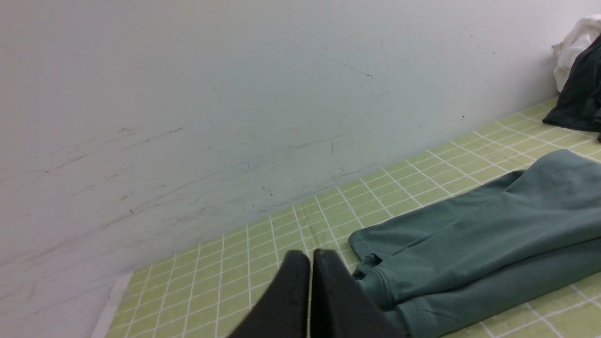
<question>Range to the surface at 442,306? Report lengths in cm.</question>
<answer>It's 40.8 cm away.</answer>
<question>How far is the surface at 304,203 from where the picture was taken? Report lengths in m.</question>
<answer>About 0.801 m from the camera.</answer>
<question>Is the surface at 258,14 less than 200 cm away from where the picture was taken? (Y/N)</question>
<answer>Y</answer>
